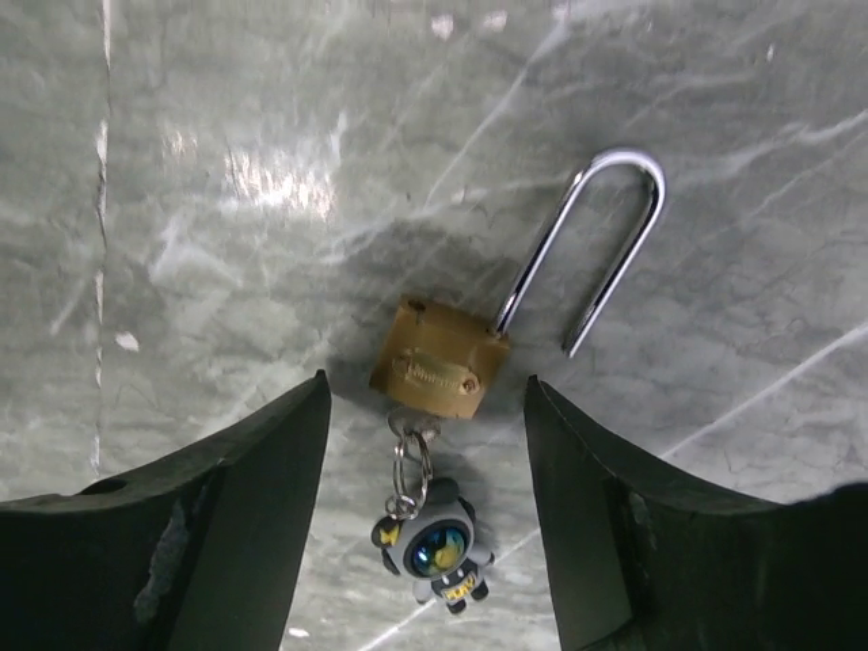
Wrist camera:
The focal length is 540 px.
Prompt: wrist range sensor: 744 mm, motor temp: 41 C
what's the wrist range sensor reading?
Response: 744 mm

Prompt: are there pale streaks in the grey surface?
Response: Yes, pale veins run across it.

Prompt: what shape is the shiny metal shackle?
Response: It's a long, narrow U shape.

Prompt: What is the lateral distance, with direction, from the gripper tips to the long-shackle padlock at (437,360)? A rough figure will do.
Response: 4 mm right

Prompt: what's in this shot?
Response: An open brass padlock with a small astronaut-like figure hanging from its key, lying on a grey marbled surface between two dark gripper fingers.

